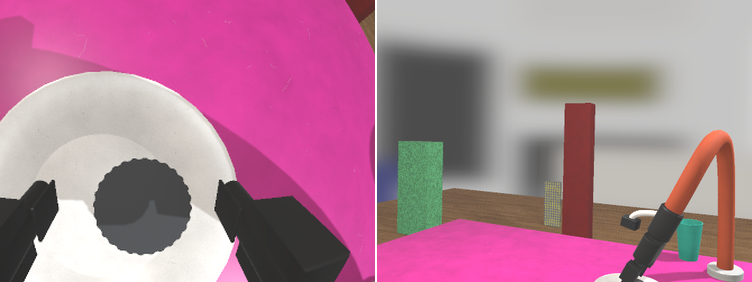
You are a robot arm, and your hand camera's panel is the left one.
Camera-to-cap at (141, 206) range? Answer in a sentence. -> The range from the camera to the cap at (141, 206) is 0.12 meters.
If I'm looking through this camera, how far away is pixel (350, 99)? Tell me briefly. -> Measured from the camera, pixel (350, 99) is 0.22 meters away.
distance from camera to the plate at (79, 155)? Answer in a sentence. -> The distance between the lens and the plate at (79, 155) is 0.14 meters.
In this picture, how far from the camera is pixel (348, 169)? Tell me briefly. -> The range from the camera to pixel (348, 169) is 0.20 meters.
